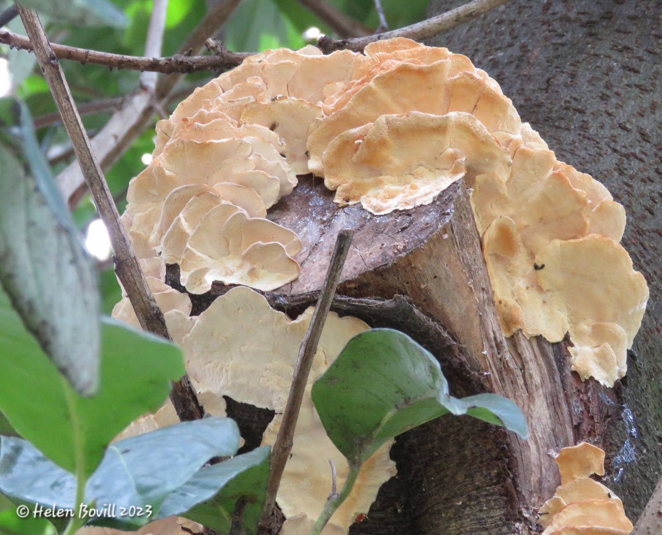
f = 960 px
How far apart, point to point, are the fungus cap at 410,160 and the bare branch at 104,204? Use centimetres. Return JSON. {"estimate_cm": 21}
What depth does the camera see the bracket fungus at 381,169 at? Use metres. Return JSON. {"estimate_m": 0.64}
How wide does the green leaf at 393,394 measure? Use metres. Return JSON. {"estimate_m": 0.07}
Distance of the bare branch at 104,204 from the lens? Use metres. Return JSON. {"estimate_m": 0.53}
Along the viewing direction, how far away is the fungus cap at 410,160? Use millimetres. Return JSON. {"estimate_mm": 632}
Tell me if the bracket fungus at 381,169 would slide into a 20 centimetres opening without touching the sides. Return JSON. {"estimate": false}
